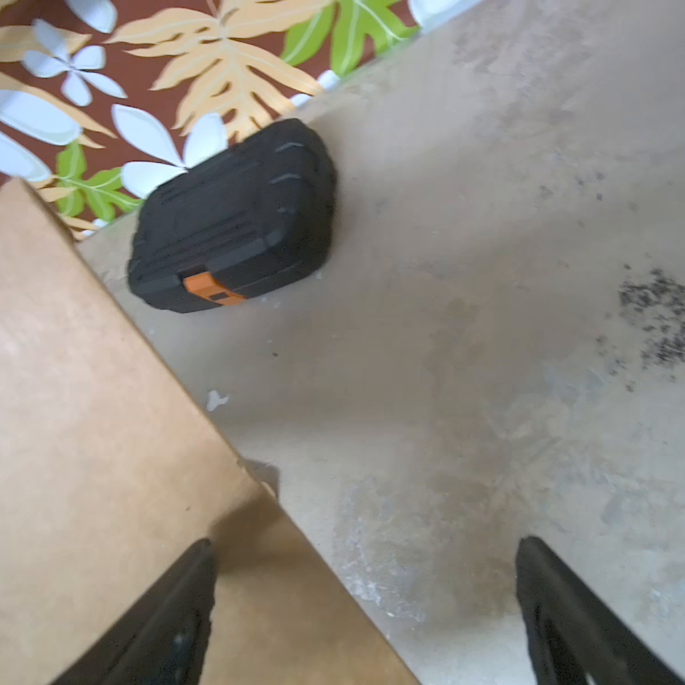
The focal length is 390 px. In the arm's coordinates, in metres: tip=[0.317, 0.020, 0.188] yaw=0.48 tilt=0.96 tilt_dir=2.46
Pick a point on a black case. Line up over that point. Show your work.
Black case: at (234, 226)
Spot straight below the gripper: (507, 531)
Offset right in the image ≈ -0.197 m
Offset up in the image ≈ 0.236 m
Image right, in the arm's axes = (cos(yaw), sin(yaw)) = (cos(0.48), sin(0.48)) = (0.887, 0.462)
Image up, in the arm's axes = (-sin(yaw), cos(yaw)) = (-0.462, 0.887)
Move = offset right × image right + offset up × image up = -0.197 × (0.887, 0.462) + 0.236 × (-0.462, 0.887) = (-0.284, 0.118) m
New position = tip + move = (0.317, 0.020) + (-0.284, 0.118) = (0.033, 0.138) m
Length of the move = √((-0.284)² + 0.118²) = 0.308 m
Lined up already (within 0.02 m)? 0.308 ≥ 0.02, so no
